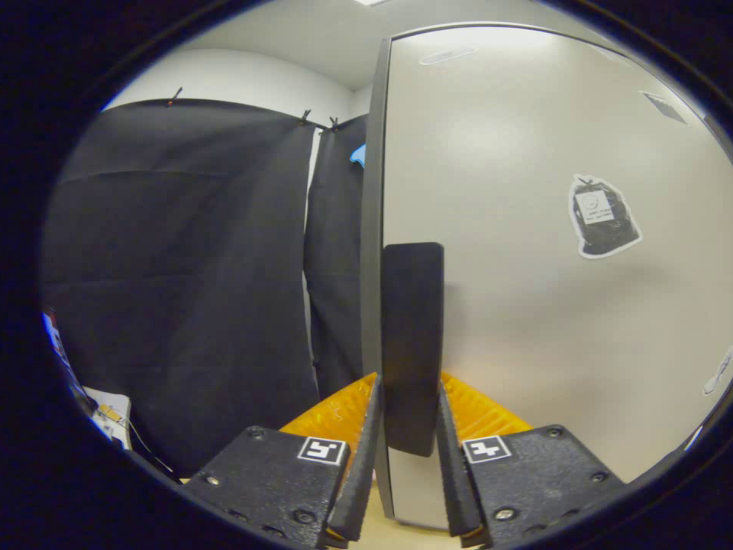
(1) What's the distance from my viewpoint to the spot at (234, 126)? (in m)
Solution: 0.713 m
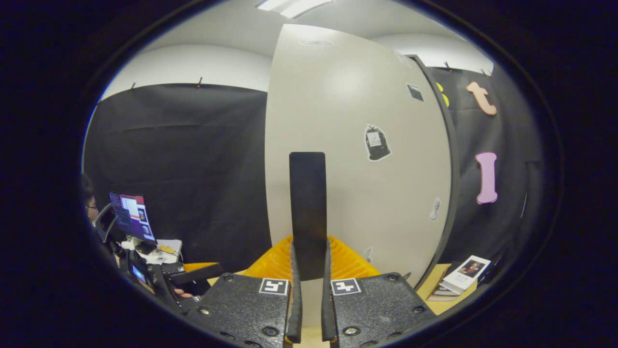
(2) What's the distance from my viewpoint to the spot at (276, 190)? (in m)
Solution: 0.155 m
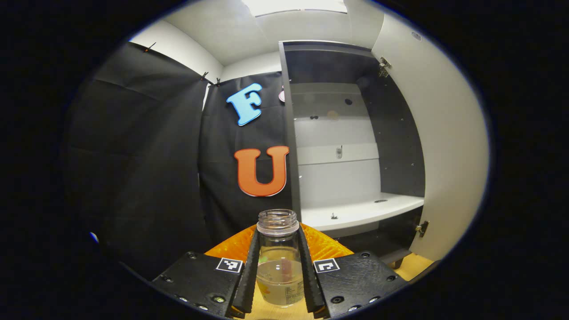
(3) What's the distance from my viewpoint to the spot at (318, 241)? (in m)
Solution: 0.094 m
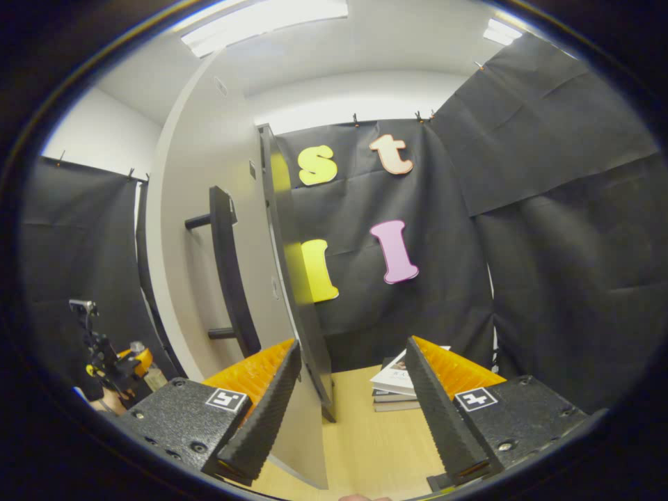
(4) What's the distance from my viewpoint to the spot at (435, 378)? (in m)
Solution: 0.085 m
